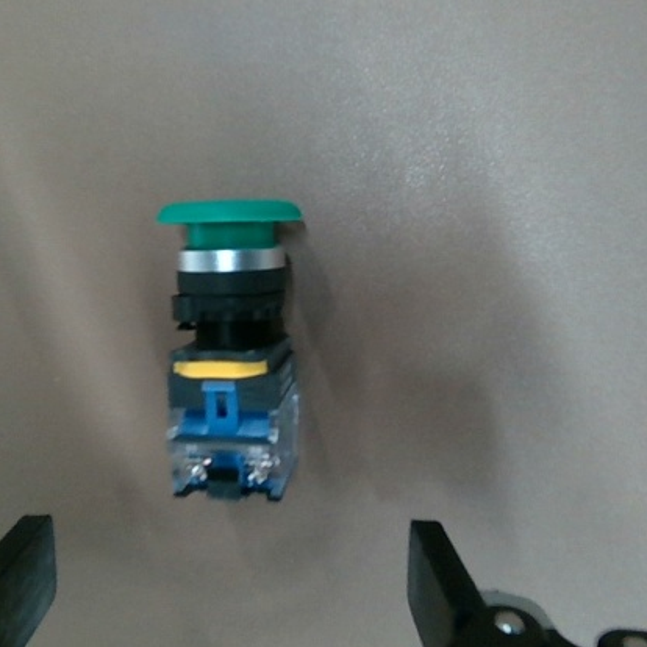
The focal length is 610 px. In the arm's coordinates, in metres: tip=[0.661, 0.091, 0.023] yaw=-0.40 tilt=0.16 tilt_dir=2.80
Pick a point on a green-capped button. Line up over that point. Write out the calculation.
Green-capped button: at (219, 225)
Where the gripper would land: (256, 493)
Offset right in the picture ~ -0.002 m
Offset up in the picture ~ 0.083 m
Picture right, in the arm's axes = (cos(yaw), sin(yaw)) = (cos(-0.40), sin(-0.40)) = (0.921, -0.389)
Picture up, in the arm's axes = (-sin(yaw), cos(yaw)) = (0.389, 0.921)
Move = offset right * picture right + offset up * picture up = -0.002 * (0.921, -0.389) + 0.083 * (0.389, 0.921) = (0.030, 0.077) m
Target = tip + move = (0.661, 0.091) + (0.030, 0.077) = (0.691, 0.168) m
Length of the move = sqrt(0.030**2 + 0.077**2) = 0.083 m
Lined up before the move (within 0.02 m)? 0.083 >= 0.02, so no
